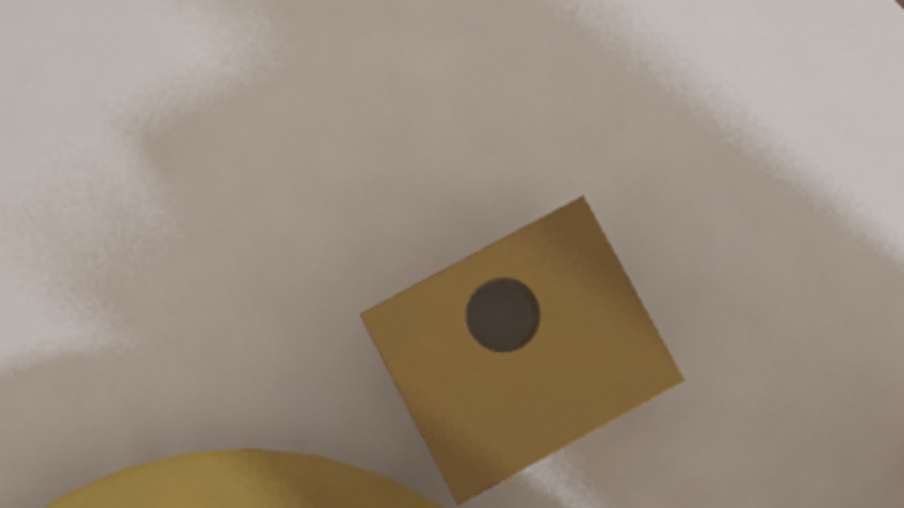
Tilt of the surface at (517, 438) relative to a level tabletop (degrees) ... 0 degrees
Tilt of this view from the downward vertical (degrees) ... 4 degrees
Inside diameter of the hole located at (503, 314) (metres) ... 0.024 m
